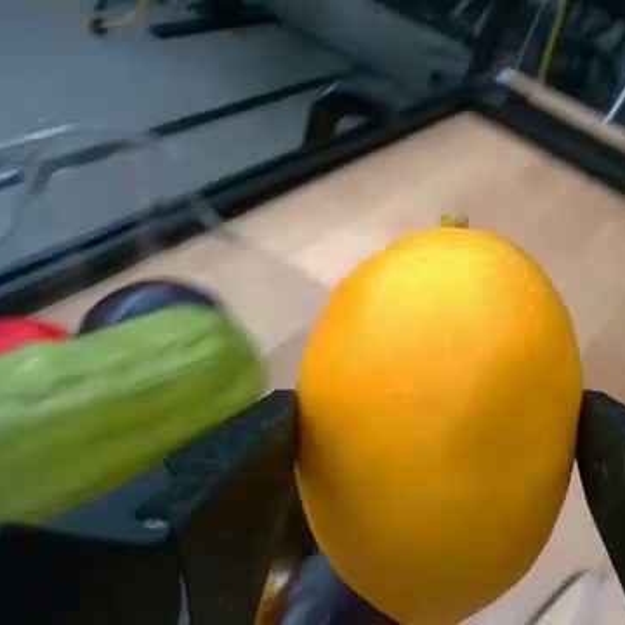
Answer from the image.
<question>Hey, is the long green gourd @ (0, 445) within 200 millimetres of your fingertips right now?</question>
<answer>yes</answer>
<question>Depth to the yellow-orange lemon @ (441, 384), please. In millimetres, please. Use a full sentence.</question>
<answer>The yellow-orange lemon @ (441, 384) appears at a camera distance of 86 millimetres.</answer>
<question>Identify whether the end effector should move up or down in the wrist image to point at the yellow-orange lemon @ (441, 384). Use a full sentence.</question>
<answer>To point straight at the yellow-orange lemon @ (441, 384), the robot's hand shifts in its camera picture up.</answer>
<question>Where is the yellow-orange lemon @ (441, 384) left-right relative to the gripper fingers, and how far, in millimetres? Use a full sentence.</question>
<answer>For the fingers to line up with the yellow-orange lemon @ (441, 384), the hand should shift 2 millimetres to the left.</answer>
